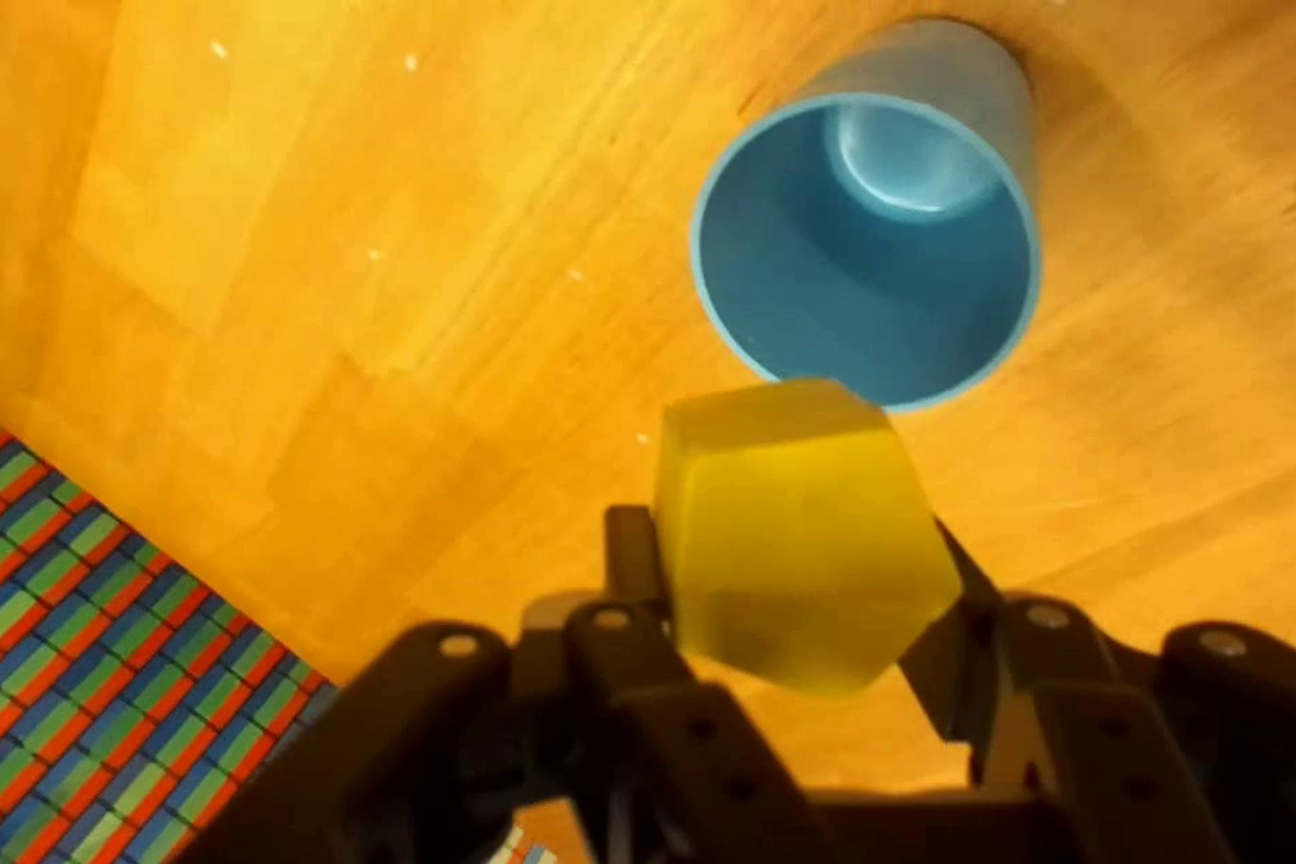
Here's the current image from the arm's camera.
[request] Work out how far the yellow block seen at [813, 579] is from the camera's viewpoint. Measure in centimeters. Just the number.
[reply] 13.9
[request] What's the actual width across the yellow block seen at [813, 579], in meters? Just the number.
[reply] 0.038
